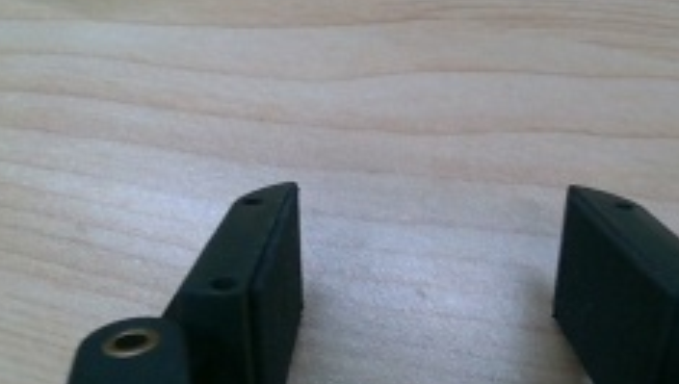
[request] The surface at (244, 119) and the surface at (423, 12): distance? Report lengths in cm.
[reply] 5.0 cm.
[request] The surface at (284, 324) and the surface at (33, 365): distance? Report lengths in cm.
[reply] 5.2 cm.
[request] The surface at (85, 21) and the surface at (200, 200): distance? Report lengths in cm.
[reply] 5.8 cm.
[request] Does the surface at (423, 12) lie farther from the camera than the surface at (200, 200)? Yes or no?
[reply] Yes.
[request] Which of the two, the surface at (284, 324) or the surface at (85, 21), is further from the camera?
[reply] The surface at (85, 21).
[request] Say the depth of the surface at (33, 365). Report lengths in cm.
[reply] 10.8 cm.
